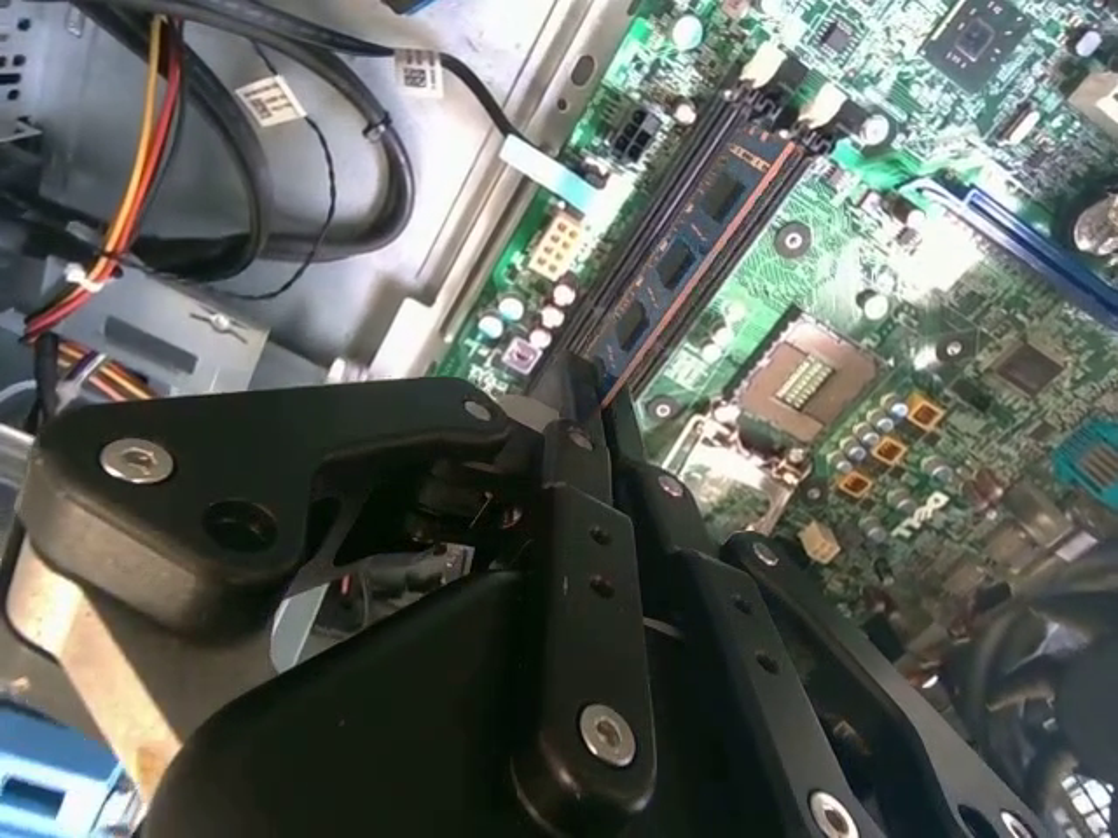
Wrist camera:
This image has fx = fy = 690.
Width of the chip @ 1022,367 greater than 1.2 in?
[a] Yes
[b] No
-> b
